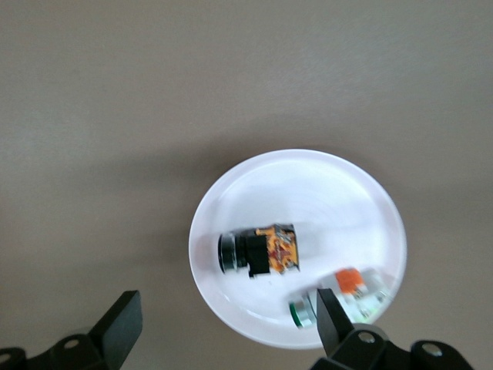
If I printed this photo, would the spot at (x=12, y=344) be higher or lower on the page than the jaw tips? lower
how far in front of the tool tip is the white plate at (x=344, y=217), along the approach 9.9 centimeters
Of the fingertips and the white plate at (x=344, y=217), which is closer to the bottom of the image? the fingertips
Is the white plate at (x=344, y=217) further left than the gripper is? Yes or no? no
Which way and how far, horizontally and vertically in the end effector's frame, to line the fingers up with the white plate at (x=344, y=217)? right 9.6 centimeters and up 2.1 centimeters
